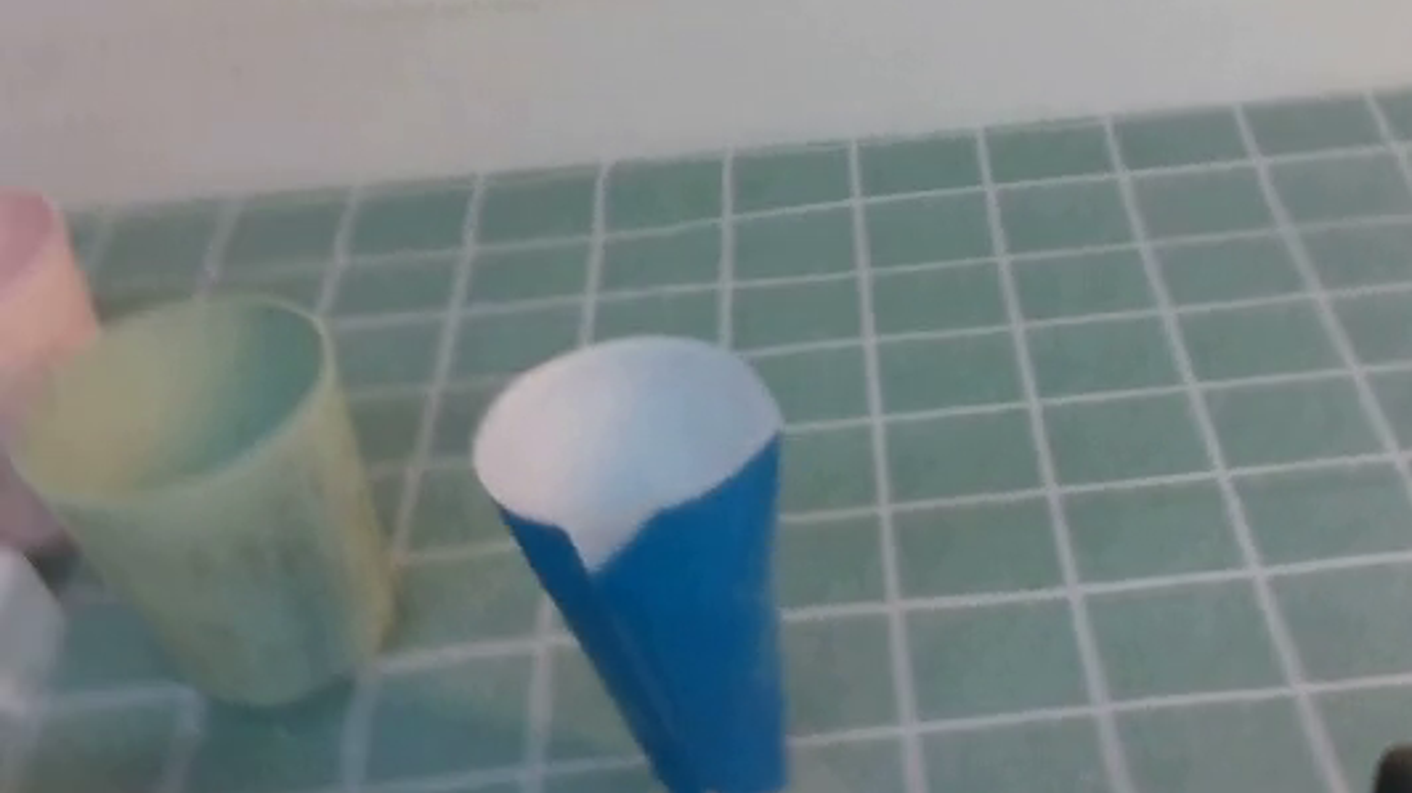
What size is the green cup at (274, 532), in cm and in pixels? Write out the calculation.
True span ≈ 11.2 cm
Edge pixels: (114, 327), (370, 655)
Apparent span = √((370 - 114)² + (655 - 327)²) = 416 px
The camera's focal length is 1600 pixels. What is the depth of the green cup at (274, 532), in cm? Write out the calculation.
Depth = focal length × true span / apparent span = 1600 × 11.2 / 416 = 43.1 cm
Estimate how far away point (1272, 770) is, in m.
0.40
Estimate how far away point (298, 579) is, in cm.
41.3
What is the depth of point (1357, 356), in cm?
51.4
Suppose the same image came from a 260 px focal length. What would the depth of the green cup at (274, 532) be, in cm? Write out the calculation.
Depth = focal length × true span / apparent span = 260 × 11.2 / 416 = 7.0 cm
